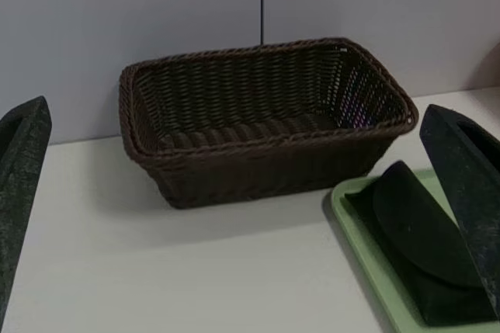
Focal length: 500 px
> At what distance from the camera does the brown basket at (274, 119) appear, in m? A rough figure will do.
That's 0.66 metres.
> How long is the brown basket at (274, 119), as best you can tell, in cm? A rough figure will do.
That's around 29 centimetres.
